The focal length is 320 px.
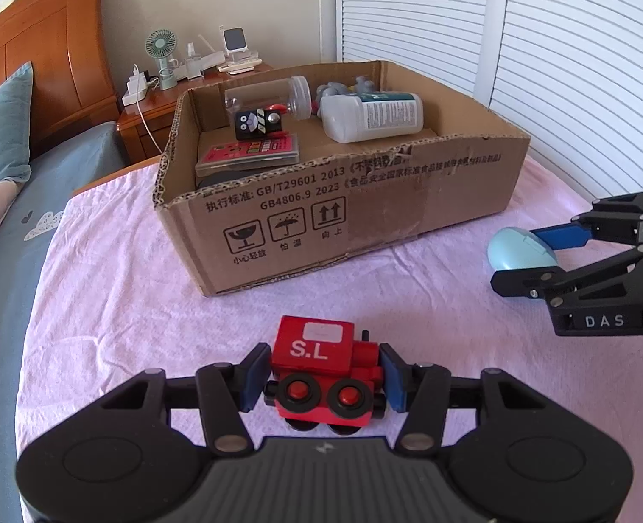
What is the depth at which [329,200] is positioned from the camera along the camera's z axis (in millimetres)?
168

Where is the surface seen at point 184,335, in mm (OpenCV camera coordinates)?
(-83, 44, 175)

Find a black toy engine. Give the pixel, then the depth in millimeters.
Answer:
[258, 123], 259 millimeters

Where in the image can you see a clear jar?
[268,98]

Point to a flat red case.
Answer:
(251, 152)

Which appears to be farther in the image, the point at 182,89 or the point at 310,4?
the point at 310,4

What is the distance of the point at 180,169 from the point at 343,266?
0.432 ft

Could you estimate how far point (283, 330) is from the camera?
13.8 cm

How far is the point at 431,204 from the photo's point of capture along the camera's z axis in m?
0.20

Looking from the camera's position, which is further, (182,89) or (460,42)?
(182,89)

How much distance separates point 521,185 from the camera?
10.71 inches

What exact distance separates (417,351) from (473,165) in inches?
4.88

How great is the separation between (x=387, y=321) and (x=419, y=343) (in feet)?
0.08

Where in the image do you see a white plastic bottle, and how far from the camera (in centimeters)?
[370,117], 25.4 centimeters

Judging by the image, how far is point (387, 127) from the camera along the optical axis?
0.26m

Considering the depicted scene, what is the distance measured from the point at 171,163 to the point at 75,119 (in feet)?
3.05

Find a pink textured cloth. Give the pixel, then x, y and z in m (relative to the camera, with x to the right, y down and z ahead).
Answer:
[158, 287], at (-0.114, 0.017, 0.201)

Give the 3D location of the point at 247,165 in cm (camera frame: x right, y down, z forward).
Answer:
(-6.1, -7.9, 24.6)

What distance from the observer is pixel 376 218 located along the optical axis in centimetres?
19.1

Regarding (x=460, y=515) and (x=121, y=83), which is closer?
(x=460, y=515)

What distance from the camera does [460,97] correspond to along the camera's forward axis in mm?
242

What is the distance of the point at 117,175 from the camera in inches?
12.54

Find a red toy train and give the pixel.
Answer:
(323, 372)
